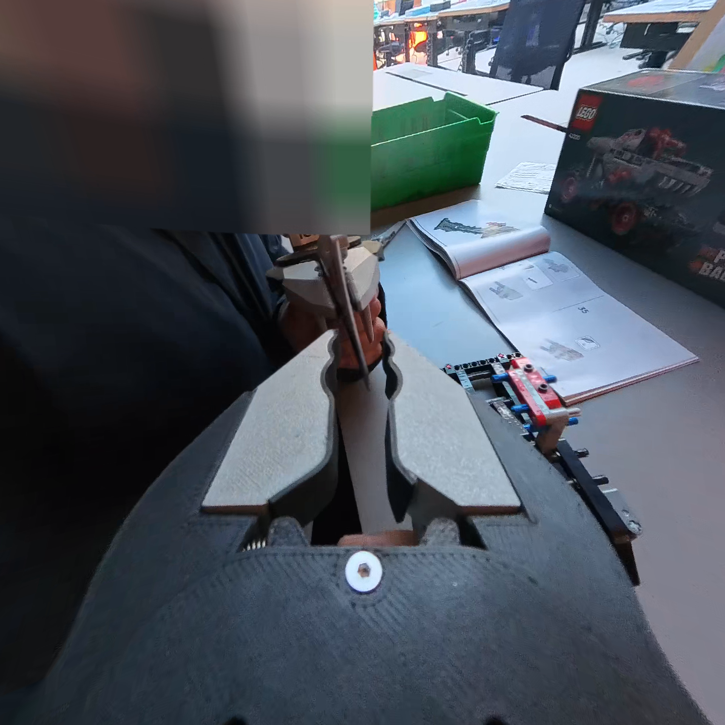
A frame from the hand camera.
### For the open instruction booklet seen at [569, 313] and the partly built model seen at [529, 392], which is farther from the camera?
the open instruction booklet

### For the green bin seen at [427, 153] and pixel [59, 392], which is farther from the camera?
the green bin seen at [427, 153]

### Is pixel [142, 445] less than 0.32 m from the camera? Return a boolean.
True

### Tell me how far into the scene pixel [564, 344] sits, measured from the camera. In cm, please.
29.5 cm from the camera.

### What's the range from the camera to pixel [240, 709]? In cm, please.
Roughly 3.7 cm from the viewpoint.

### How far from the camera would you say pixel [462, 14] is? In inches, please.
110.0 in, roughly.

